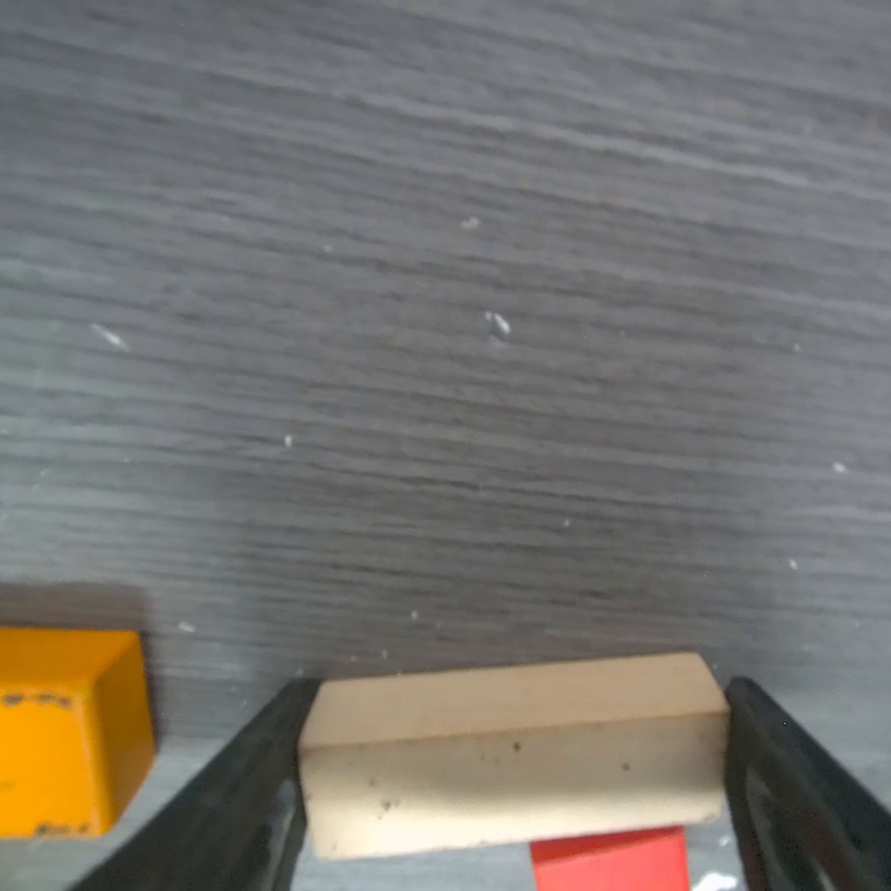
Along the camera's viewing axis, the plain tan wooden block near (488,756) is 8.3 cm out.
The physical length of the plain tan wooden block near (488,756) comes to roughly 7.2 cm.
